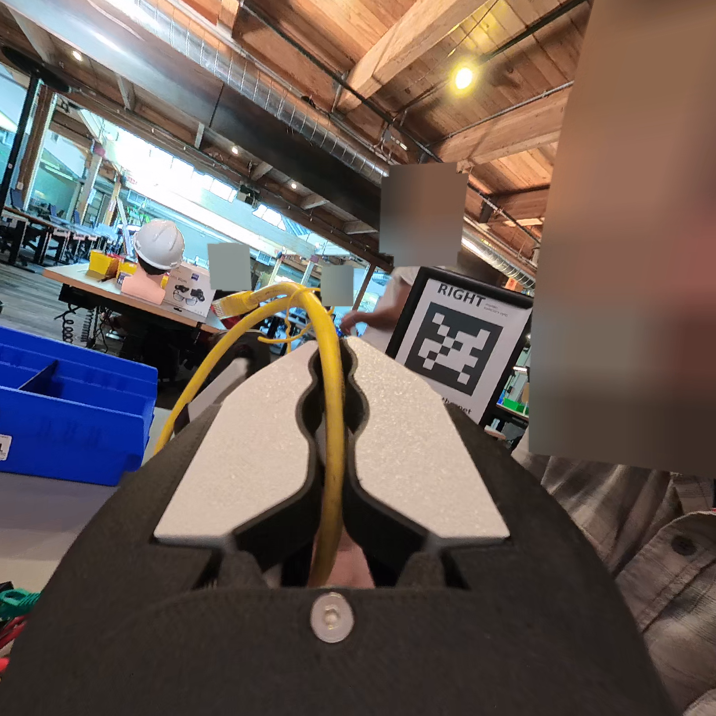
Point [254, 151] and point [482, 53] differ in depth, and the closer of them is point [482, 53].
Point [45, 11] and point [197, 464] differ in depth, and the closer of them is point [197, 464].
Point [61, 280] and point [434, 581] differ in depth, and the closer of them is point [434, 581].
